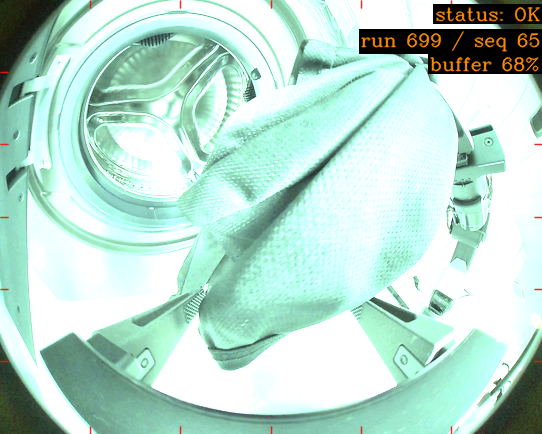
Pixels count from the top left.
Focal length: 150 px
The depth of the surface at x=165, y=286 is 36 centimetres.
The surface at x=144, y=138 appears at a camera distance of 30 centimetres.
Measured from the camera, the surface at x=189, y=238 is 29 centimetres away.
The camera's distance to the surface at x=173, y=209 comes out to 26 centimetres.
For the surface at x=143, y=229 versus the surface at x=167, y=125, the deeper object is the surface at x=167, y=125.
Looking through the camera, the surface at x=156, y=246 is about 24 centimetres away.
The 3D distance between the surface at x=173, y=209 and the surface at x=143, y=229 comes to 8 centimetres.
